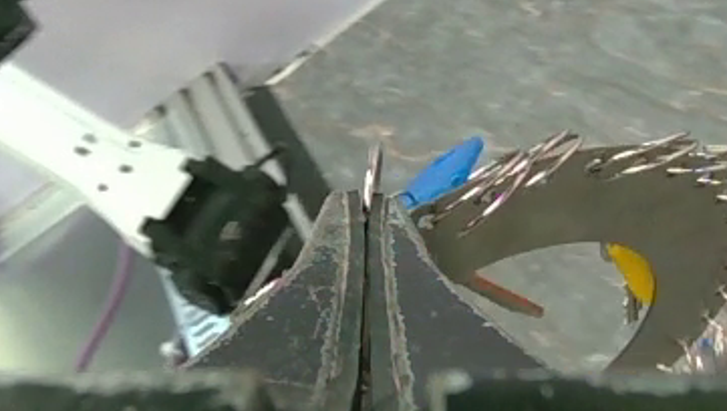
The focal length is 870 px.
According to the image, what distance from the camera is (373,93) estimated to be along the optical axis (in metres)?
0.754

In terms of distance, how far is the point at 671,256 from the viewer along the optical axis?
0.602ft

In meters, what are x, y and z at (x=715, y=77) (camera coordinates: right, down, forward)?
(0.253, -0.092, 0.609)

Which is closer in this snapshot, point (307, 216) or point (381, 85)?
point (307, 216)

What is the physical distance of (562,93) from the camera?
0.661 metres

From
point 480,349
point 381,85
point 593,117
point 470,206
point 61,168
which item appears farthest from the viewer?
point 381,85

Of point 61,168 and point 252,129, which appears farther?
point 252,129

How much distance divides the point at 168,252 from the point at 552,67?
33.5cm

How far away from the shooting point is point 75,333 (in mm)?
746

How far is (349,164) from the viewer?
2.368ft

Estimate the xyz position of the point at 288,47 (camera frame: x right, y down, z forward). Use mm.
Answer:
(-76, -165, 889)

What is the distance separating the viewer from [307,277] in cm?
10.8

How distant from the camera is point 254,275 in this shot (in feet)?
1.845

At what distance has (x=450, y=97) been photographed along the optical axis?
712mm

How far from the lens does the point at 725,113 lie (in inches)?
23.20

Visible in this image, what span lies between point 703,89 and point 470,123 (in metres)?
0.177

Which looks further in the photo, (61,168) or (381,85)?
(381,85)

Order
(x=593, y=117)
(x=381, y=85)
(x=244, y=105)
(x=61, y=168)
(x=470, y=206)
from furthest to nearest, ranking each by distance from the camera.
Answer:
1. (x=244, y=105)
2. (x=381, y=85)
3. (x=593, y=117)
4. (x=61, y=168)
5. (x=470, y=206)

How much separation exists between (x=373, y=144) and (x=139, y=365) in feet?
0.834

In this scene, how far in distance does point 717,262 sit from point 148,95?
74.8 centimetres

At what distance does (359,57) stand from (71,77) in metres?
0.275

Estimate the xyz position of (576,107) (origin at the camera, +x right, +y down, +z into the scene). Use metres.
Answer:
(0.162, -0.074, 0.648)
